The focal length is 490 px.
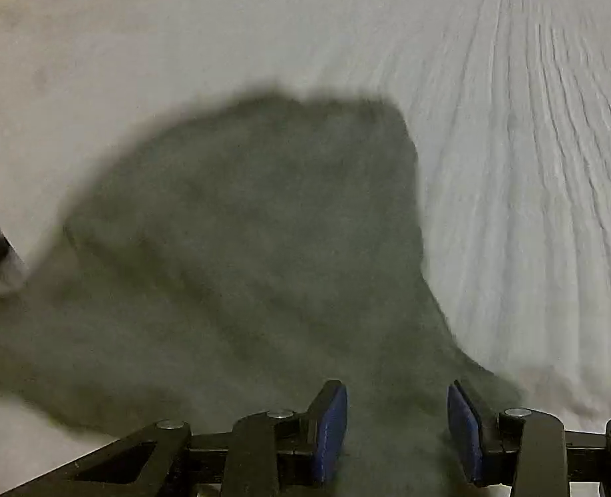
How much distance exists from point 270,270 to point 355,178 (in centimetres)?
9.2

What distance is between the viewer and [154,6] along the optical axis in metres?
0.79

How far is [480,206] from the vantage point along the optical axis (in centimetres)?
30.3

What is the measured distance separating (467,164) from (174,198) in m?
0.21

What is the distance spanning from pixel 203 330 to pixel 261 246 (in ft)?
0.19

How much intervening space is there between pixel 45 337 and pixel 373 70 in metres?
0.42

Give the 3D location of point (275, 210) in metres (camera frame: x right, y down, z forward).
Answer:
(-0.016, -0.021, 0.274)

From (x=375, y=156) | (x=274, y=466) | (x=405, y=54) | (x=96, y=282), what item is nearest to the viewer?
(x=274, y=466)

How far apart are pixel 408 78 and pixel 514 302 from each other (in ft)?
1.07

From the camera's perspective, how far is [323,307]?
220 millimetres

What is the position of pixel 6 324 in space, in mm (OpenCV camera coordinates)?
(-160, 36, 227)

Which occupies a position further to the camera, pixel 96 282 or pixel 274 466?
pixel 96 282

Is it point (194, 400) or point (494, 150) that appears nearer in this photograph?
point (194, 400)

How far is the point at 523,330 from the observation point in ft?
0.72

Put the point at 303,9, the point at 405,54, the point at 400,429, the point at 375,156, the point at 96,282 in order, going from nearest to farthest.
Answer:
the point at 400,429
the point at 96,282
the point at 375,156
the point at 405,54
the point at 303,9

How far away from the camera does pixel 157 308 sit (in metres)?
0.23

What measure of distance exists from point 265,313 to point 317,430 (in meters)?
0.12

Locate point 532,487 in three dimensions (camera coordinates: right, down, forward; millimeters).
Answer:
(33, 36, 63)

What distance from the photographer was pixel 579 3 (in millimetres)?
830

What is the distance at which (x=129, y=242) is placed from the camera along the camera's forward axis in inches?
10.05

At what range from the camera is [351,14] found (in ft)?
2.25

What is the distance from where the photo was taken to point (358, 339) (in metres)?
0.20

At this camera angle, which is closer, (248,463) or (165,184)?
(248,463)
